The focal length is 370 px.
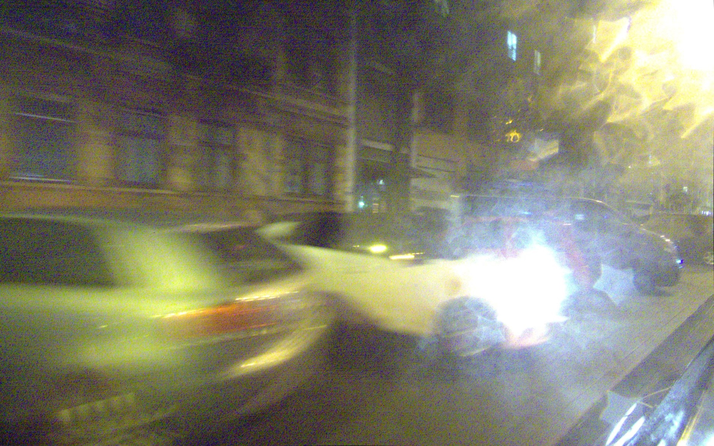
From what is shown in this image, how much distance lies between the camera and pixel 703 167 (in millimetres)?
71097

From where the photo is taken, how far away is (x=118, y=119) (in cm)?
1151

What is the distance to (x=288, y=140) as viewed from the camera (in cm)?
1438

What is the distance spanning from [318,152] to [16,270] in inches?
535

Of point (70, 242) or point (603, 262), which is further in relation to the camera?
point (603, 262)

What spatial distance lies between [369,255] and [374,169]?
10.6m

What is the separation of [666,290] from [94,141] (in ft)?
44.4

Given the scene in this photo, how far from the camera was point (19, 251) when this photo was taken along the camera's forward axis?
7.05ft

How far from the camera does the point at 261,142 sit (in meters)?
12.0

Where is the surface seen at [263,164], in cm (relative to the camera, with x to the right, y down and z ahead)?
(-291, -169, 1203)

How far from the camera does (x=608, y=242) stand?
765cm

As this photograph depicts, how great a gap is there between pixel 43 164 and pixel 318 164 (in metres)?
9.60

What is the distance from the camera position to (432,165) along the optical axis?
59.3ft

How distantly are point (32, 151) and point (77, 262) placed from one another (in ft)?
46.2

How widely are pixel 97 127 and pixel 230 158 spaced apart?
3467 millimetres

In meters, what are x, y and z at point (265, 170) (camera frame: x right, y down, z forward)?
(-2.85, -1.51, 12.08)

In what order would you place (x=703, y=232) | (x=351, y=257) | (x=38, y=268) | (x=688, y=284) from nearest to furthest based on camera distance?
(x=38, y=268)
(x=351, y=257)
(x=688, y=284)
(x=703, y=232)

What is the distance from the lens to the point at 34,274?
6.89 ft

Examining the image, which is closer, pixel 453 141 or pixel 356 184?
pixel 356 184

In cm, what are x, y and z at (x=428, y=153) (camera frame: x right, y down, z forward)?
(366, -299, 1765)

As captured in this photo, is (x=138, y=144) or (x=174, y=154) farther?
(x=138, y=144)

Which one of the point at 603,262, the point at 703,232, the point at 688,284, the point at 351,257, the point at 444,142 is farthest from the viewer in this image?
the point at 444,142

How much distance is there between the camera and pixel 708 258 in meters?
13.3
